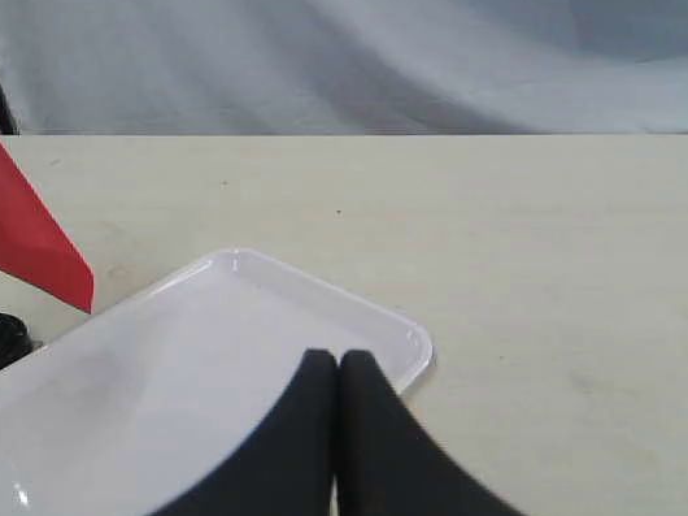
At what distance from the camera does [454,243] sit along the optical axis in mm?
520

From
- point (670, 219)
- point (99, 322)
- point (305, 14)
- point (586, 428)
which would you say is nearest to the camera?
point (586, 428)

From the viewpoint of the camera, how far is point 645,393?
0.38 meters

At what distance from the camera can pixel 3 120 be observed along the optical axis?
50.94 inches

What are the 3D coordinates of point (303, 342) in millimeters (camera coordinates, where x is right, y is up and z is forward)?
(-27, -56, 425)

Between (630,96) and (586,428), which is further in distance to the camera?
(630,96)

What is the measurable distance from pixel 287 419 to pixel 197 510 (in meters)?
0.03

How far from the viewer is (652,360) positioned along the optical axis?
40.4 cm

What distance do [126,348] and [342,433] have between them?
0.36 m

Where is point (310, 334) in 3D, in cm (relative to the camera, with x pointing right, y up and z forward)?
(-2.2, -5.1, 43.1)

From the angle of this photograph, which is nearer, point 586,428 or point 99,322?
point 586,428

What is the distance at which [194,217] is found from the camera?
567 millimetres

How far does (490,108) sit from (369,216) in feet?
2.37

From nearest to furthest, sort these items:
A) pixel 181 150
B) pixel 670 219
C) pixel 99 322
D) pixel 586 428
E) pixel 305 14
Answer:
pixel 586 428 < pixel 99 322 < pixel 670 219 < pixel 181 150 < pixel 305 14

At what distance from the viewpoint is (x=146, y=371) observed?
1.330ft

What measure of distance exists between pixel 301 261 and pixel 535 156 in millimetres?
286

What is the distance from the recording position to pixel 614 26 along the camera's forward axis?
112.0 cm

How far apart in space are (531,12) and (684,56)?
28.9cm

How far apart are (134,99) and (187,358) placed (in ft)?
3.13

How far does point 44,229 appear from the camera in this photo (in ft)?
1.15

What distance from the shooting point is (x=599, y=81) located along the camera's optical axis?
117.0cm

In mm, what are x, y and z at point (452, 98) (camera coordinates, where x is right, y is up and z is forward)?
(199, 294, 1177)

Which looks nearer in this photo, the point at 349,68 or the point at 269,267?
the point at 269,267
